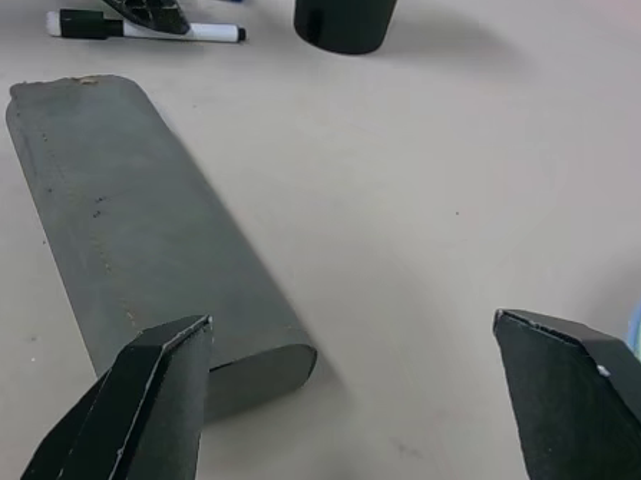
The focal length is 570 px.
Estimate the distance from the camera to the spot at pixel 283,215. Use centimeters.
Around 22.7 centimetres.
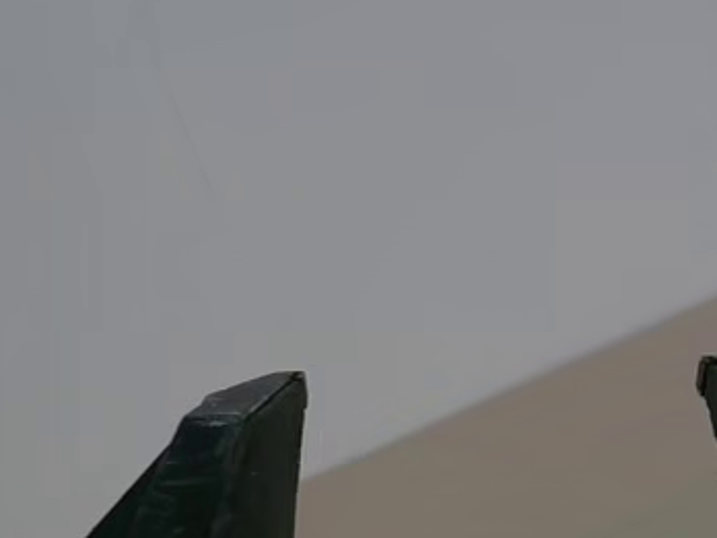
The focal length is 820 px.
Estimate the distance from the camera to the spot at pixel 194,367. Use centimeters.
Around 55.2 centimetres.
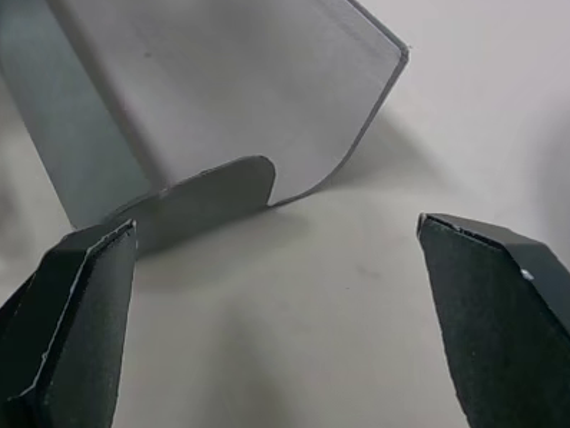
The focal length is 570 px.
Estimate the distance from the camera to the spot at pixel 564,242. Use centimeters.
Around 19.5 centimetres.
